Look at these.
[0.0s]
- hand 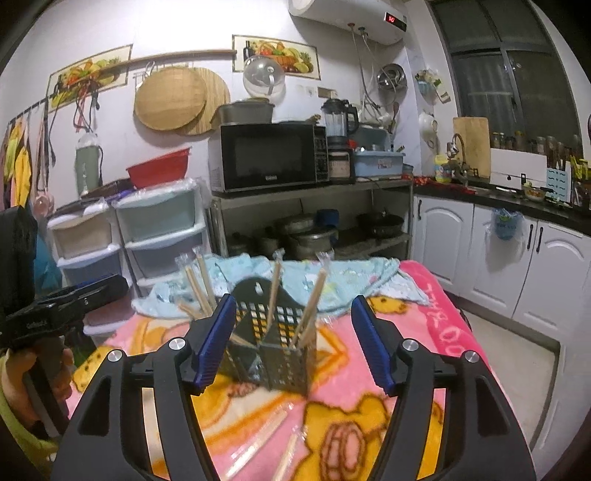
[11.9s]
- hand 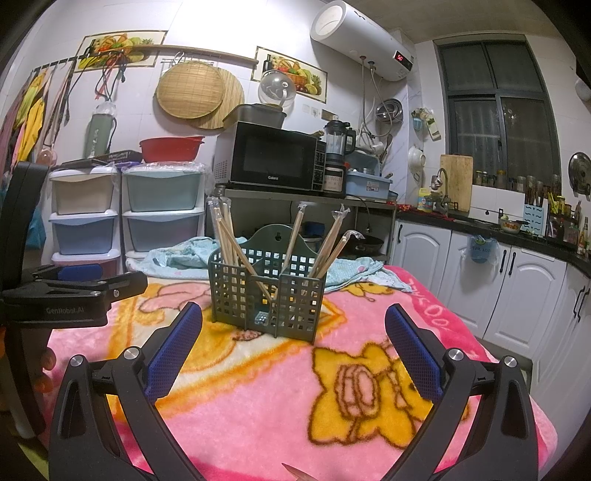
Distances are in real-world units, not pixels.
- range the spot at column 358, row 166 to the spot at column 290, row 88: 67.6 cm
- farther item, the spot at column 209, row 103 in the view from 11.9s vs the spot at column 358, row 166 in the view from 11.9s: the spot at column 358, row 166 in the view from 11.9s
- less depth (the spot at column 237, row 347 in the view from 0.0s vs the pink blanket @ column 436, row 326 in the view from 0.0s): the spot at column 237, row 347 in the view from 0.0s
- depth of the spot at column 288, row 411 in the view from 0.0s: 25.3 cm
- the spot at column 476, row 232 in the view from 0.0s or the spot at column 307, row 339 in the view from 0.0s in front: the spot at column 307, row 339 in the view from 0.0s
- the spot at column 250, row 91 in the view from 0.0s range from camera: 104.0 cm
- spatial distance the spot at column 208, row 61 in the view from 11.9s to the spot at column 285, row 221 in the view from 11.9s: 111.9 cm
